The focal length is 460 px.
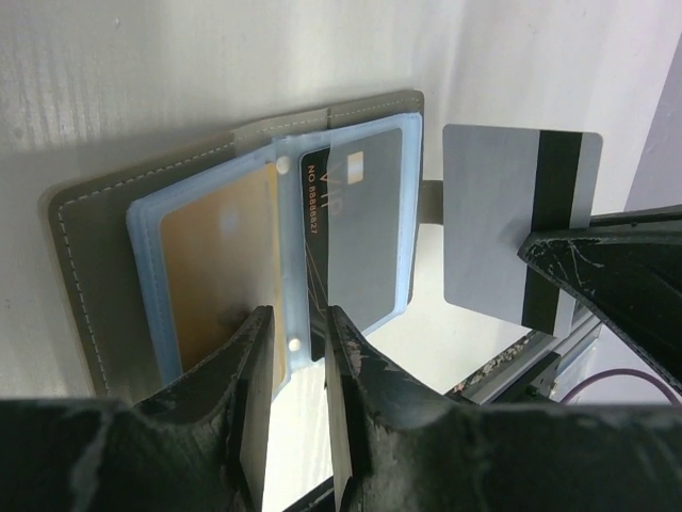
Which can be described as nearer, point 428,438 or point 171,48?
point 428,438

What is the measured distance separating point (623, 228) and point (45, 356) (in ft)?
0.581

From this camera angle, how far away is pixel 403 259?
20.9cm

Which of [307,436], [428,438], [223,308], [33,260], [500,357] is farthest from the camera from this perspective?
[500,357]

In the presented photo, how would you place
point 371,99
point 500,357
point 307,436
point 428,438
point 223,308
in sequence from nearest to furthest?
point 428,438, point 223,308, point 371,99, point 307,436, point 500,357

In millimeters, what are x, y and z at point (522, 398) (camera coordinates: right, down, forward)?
(166, 131, 435)

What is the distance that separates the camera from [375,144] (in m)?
0.173

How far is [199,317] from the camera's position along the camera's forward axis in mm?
121

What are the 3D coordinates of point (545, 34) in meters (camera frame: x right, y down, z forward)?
(0.115, -0.125, 0.269)

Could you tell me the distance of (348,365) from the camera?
0.094 meters

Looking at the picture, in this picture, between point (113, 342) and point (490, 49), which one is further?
point (490, 49)

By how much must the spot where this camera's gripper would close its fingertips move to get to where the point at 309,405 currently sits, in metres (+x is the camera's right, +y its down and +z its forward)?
(-0.001, 0.050, 0.063)

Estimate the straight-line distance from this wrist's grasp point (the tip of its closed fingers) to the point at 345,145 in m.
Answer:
0.061

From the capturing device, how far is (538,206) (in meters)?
0.169

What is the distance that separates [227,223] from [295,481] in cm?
15.7

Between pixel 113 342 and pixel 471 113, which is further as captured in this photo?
pixel 471 113

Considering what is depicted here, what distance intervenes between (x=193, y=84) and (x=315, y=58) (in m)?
0.047

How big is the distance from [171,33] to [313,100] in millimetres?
55

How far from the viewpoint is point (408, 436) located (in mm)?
42

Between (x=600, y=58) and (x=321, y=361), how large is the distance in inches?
12.13

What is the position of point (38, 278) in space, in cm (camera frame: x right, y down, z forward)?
(-7.5, 0.6, 10.8)

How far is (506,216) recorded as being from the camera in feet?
0.580

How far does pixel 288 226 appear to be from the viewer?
0.495ft

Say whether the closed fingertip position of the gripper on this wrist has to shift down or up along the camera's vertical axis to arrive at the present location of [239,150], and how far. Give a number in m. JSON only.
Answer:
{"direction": "up", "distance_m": 0.051}

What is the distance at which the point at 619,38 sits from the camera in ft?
1.187

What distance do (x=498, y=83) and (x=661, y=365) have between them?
157 mm

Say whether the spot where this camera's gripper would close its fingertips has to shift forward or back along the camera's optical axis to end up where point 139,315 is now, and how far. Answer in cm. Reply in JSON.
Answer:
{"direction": "back", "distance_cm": 2.2}
